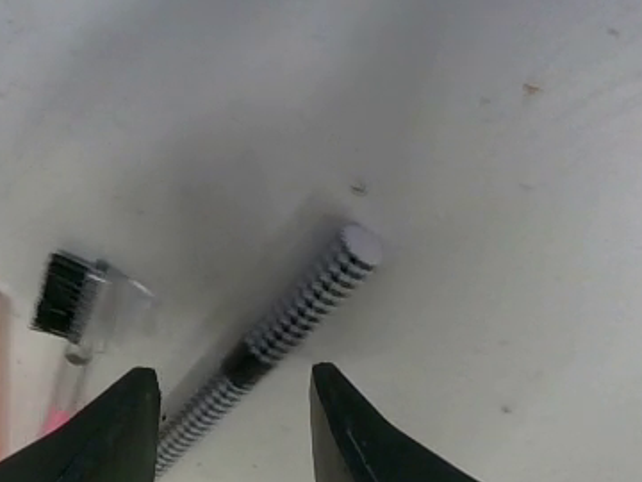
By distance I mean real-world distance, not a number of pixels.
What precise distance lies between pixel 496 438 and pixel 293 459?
0.166ft

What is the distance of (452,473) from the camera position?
0.087m

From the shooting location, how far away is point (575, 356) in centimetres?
14.5

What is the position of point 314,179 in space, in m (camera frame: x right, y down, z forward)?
(-0.001, -0.011, 0.129)

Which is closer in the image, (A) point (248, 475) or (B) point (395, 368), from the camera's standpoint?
(B) point (395, 368)

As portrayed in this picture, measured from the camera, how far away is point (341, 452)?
0.309 feet

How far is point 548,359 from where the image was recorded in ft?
0.480

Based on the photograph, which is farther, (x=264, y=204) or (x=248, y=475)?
(x=248, y=475)

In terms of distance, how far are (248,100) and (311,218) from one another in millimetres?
26

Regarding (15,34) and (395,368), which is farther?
(395,368)

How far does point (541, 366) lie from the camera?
14.8 centimetres

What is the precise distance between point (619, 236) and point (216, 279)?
76 mm

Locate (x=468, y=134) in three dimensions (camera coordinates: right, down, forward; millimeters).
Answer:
(24, -17, 121)

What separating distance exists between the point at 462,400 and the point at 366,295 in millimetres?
35

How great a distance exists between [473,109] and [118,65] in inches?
2.37

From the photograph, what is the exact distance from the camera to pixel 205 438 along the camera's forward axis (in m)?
0.177

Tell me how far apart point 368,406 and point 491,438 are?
2.34 inches

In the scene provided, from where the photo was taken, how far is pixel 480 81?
0.115 m

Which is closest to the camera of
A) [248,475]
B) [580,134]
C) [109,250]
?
[580,134]

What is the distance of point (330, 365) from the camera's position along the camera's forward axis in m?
0.142

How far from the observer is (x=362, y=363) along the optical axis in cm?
15.4

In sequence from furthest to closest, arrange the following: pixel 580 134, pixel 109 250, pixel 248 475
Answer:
pixel 248 475 > pixel 109 250 > pixel 580 134

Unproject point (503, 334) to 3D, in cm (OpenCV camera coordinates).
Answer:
(3.6, 1.9, 14.4)
